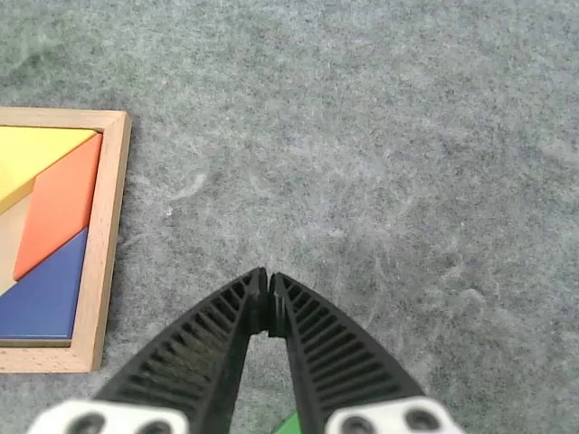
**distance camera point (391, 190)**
212 millimeters from the camera.

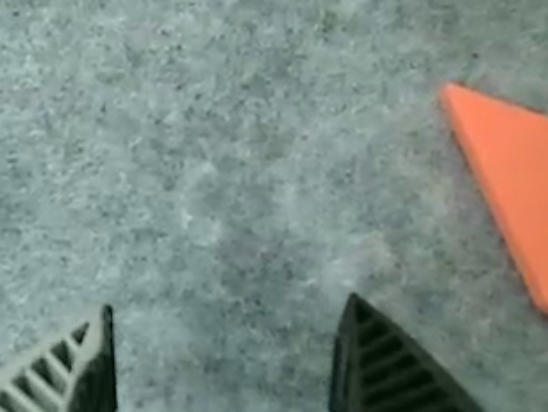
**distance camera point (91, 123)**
178 millimeters from the camera.

